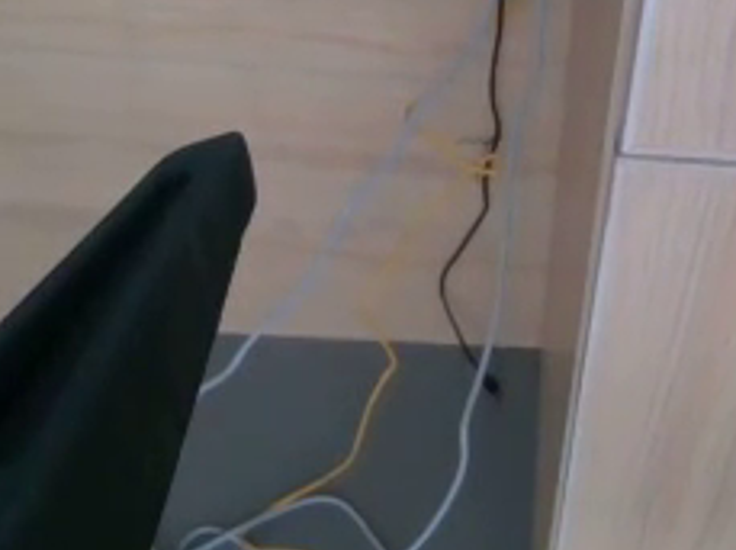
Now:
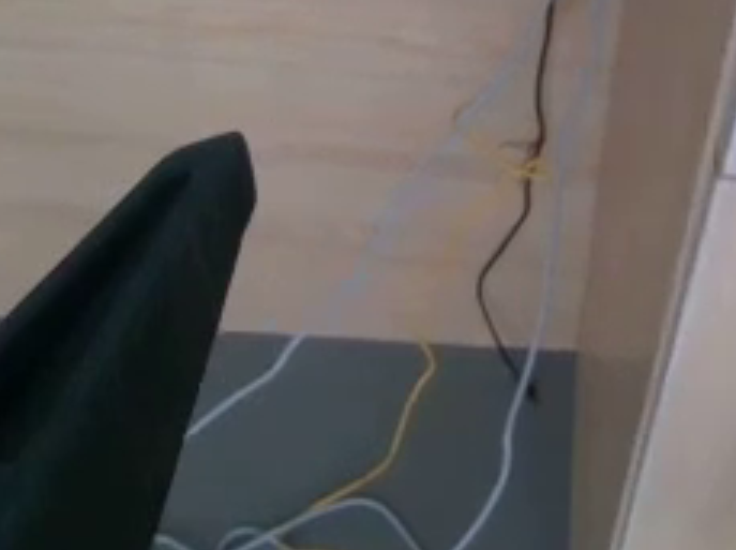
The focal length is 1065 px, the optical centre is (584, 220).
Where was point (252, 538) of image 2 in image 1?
[214, 537]
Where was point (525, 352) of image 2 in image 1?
[483, 348]
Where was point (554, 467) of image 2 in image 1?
[516, 463]
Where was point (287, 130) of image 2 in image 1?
[244, 129]
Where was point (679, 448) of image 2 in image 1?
[607, 431]
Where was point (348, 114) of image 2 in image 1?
[304, 112]
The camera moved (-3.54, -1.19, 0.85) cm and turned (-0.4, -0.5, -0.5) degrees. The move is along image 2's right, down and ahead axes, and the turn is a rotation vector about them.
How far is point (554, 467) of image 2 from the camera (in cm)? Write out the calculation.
Match in image 1: (516, 463)
Lens distortion: small
Without the rotation = (516, 463) rotated by (0.4, 0.5, 0.5) degrees = (523, 455)
Disparity in x = 523 - 554 = -31 px
Pixels from centre = 523 - 584 = -61 px
Depth = (focal length * move right - pixels from centre * move ahead) / disparity = (1065 * (-3.54) - (-61) * 0.85) / (-31) = (-3770.1 - (-51.85)) / (-31) = -3718.25 / (-31) = 119.9 cm
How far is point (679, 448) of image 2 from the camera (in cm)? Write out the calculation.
Match in image 1: (607, 431)
Lens distortion: small
Without the rotation = (607, 431) rotated by (0.4, 0.5, 0.5) degrees = (614, 424)
Disparity in x = 614 - 679 = -65 px
Pixels from centre = 614 - 584 = 30 px
Depth = (focal length * move right - pixels from centre * move ahead) / disparity = (1065 * (-3.54) - 30 * 0.85) / (-65) = (-3770.1 - 25.5) / (-65) = -3795.6 / (-65) = 58.4 cm
